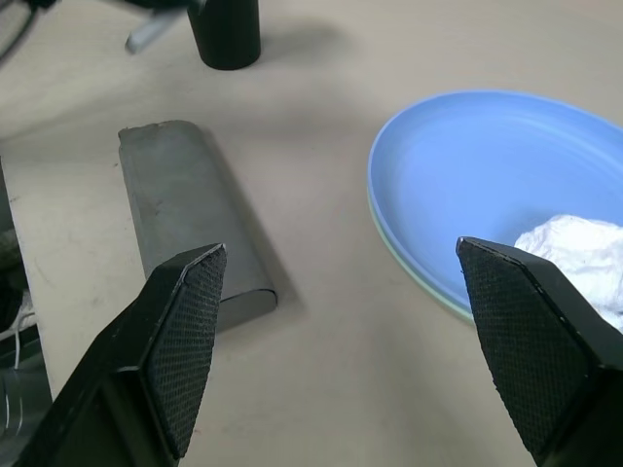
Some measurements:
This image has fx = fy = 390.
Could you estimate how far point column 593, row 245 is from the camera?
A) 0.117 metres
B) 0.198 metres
B

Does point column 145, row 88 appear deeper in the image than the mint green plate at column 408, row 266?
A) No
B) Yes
B

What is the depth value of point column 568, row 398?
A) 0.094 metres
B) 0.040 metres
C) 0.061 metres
C

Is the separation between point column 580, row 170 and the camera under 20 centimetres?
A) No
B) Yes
A

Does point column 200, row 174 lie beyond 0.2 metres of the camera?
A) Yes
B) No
A

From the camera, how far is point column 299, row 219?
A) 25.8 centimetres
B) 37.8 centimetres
A

